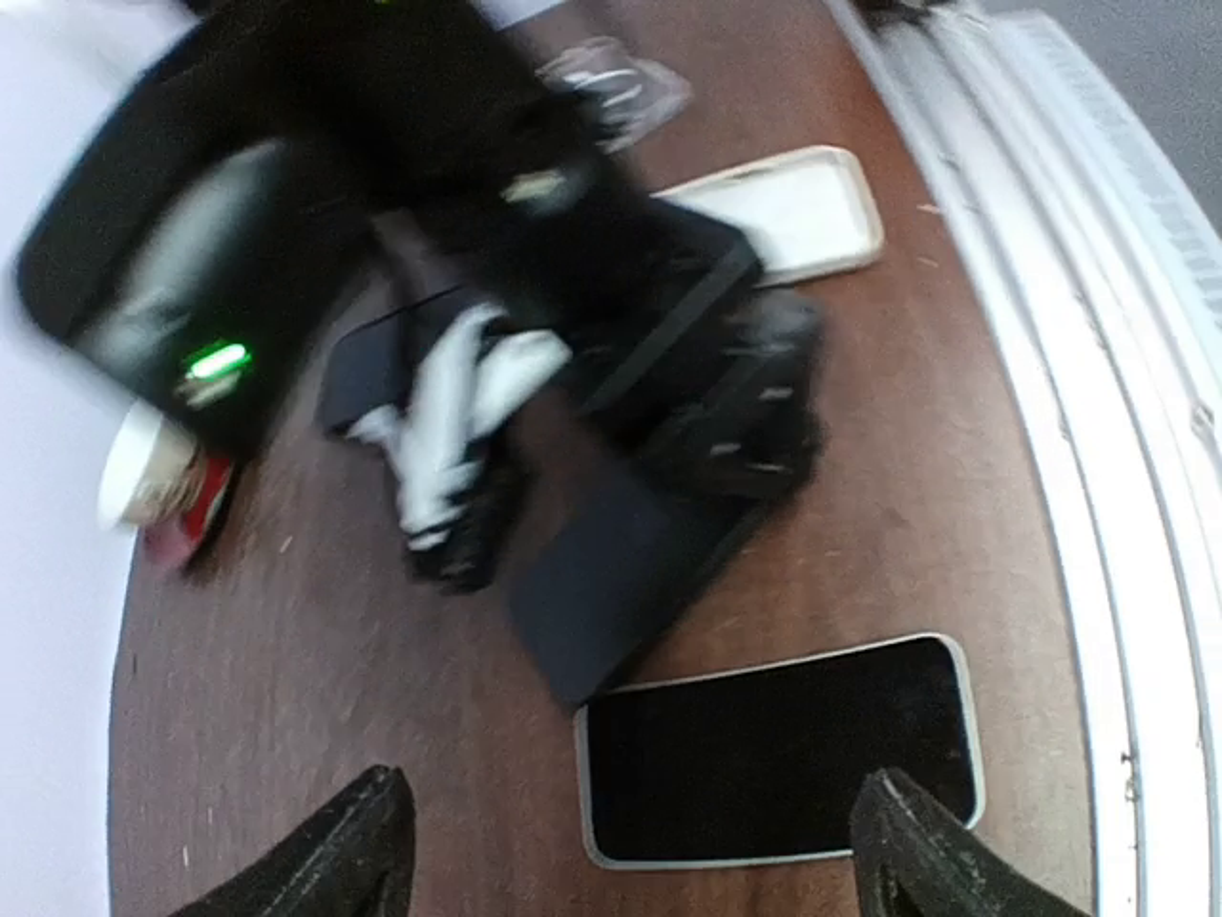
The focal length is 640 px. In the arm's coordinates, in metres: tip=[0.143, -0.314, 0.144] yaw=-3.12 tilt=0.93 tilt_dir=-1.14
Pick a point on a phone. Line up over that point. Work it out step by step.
Phone: pixel (732, 768)
Going straight down, the gripper lands at: (810, 767)
Error right in the image ≈ -0.028 m
Error up in the image ≈ 0.001 m
Image right, in the arm's axes = (cos(yaw), sin(yaw)) = (cos(-3.12), sin(-3.12)) = (-1.000, -0.022)
Image up, in the arm's axes = (-sin(yaw), cos(yaw)) = (0.022, -1.000)
Move = error right · image right + error up · image up = -0.028 · (-1.000, -0.022) + 0.001 · (0.022, -1.000) = (0.028, 0.000) m
Target = tip + move = (0.143, -0.314) + (0.028, 0.000) = (0.171, -0.314) m
Distance to move = √(0.028² + 0.000²) = 0.028 m
Lined up before moving (within 0.02 m)? 0.028 ≥ 0.02, so no
